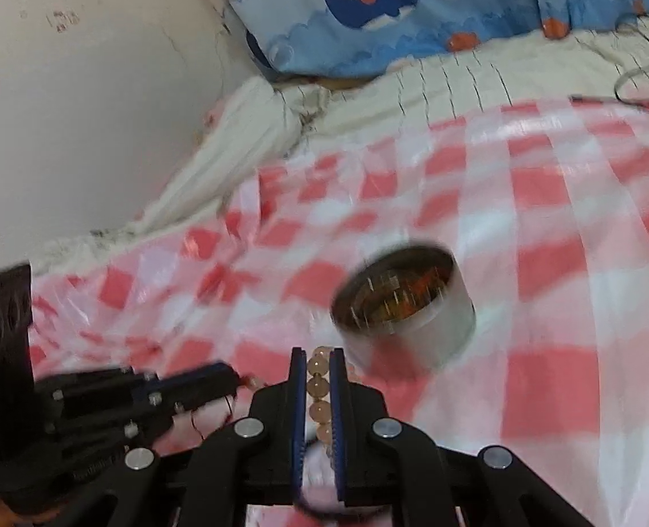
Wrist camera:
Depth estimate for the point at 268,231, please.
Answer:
50.0 cm.
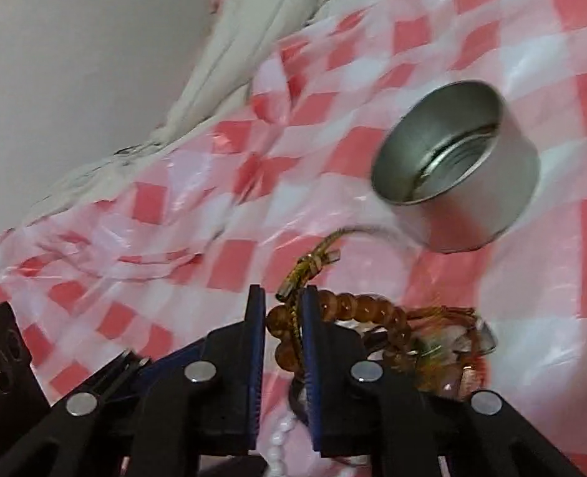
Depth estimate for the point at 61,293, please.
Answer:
51.6 cm.
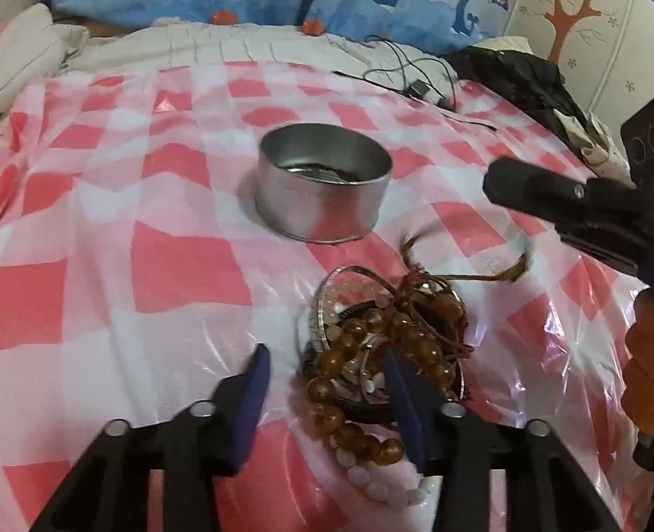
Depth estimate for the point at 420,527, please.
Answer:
8.8 cm.
